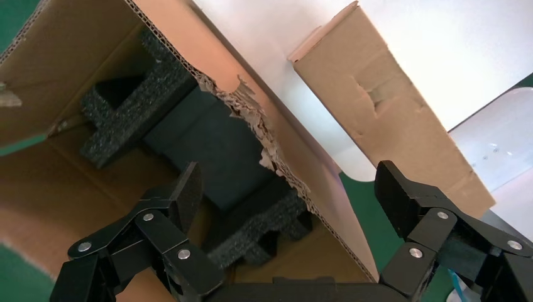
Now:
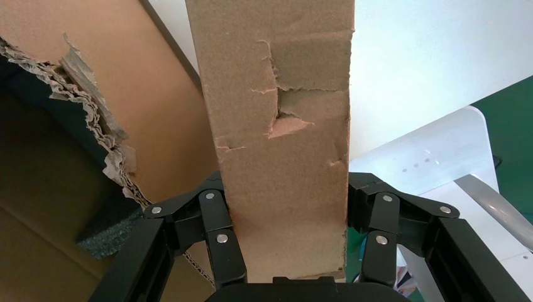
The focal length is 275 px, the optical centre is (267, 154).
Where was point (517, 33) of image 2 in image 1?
out of view
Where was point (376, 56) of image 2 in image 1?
[422, 58]
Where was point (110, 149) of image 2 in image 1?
[270, 142]
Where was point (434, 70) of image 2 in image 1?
[478, 56]
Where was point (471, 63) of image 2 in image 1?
[512, 42]
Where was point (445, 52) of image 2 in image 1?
[483, 39]
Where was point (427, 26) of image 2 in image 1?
[460, 23]
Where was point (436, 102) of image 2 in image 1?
[489, 82]
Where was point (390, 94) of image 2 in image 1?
[443, 85]
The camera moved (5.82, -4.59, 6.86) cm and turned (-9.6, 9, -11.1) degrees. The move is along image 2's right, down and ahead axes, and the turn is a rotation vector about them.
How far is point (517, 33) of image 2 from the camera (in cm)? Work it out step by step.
Match in image 1: out of view, so can't triangulate
Depth ~ 30.8 cm
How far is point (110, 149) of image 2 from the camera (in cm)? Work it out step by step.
Match in image 1: (270, 142)
Lens distortion: small
Corrected for the turn = (270, 142) rotated by (9.6, -9, 11.1) degrees = (233, 91)
Shift in x = 233 - 110 = 123 px
Pixels from centre = 233 - 267 = -34 px
Depth = (focal length * move right - pixels from centre * move ahead) / shift = (275 * 5.82 - (-34) * 6.86) / 123 = (1600.5 - (-233.24)) / 123 = 1833.74 / 123 = 14.9 cm
